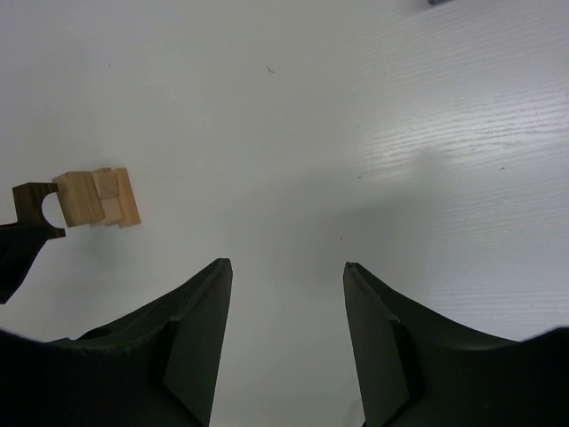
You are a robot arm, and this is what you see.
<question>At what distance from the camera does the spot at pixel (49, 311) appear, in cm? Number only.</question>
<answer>55.3</answer>
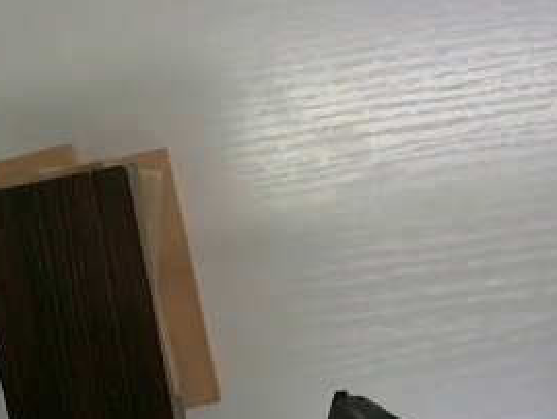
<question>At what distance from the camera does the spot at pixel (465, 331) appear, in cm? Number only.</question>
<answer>25.1</answer>
